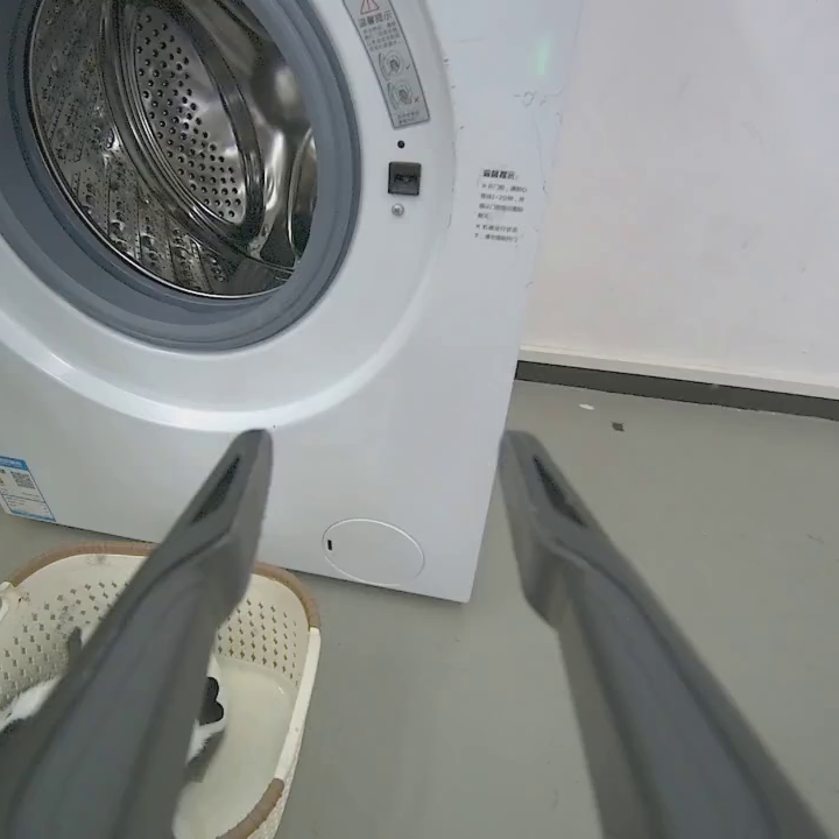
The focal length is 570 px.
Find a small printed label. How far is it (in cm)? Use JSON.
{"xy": [502, 194], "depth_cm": 37.6}
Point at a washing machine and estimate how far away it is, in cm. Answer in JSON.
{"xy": [187, 202], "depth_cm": 84.1}
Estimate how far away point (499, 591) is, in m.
0.70
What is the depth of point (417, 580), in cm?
64.9
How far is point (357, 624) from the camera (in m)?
0.67
